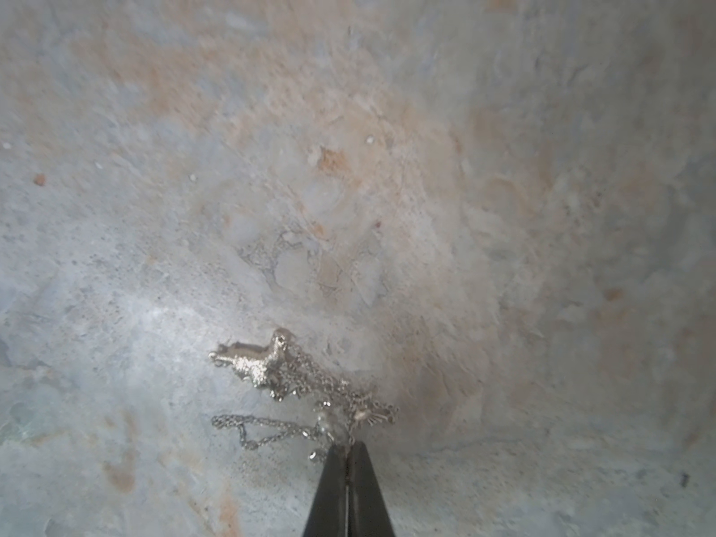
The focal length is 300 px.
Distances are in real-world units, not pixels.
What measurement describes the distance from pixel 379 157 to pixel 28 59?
106mm

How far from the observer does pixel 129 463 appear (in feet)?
0.329

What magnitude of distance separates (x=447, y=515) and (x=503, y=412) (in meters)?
0.040

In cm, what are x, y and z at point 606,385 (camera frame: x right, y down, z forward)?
(8.1, 3.6, 10.0)

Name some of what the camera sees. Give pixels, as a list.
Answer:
- necklace (291,381)

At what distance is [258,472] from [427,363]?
69 millimetres

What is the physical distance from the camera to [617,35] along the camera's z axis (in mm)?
90

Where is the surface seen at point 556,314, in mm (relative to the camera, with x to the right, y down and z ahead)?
(62, 14, 97)

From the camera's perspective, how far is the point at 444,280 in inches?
3.76

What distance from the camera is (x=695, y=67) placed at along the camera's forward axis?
0.299ft

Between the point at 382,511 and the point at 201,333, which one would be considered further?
the point at 201,333

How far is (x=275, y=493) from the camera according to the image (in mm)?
102

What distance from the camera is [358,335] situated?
9.7cm

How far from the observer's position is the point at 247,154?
3.57 inches

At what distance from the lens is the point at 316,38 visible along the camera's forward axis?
0.289 ft

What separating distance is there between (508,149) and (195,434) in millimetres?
132

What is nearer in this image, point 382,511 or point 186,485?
point 382,511
